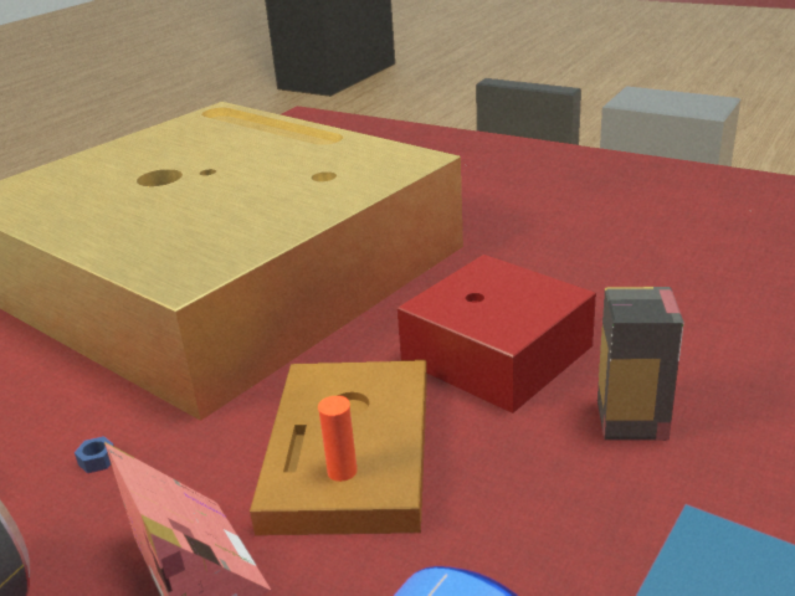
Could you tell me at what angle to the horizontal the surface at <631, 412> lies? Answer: 90 deg
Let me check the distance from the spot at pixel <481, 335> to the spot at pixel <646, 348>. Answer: 7.0 centimetres
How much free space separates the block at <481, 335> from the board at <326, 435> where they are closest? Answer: 0.5 centimetres
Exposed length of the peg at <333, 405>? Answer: 3.0 centimetres
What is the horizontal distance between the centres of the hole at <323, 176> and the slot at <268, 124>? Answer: 9.6 centimetres
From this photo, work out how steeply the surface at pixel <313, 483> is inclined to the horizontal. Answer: 0 deg
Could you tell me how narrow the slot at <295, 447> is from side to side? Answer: 0.5 centimetres
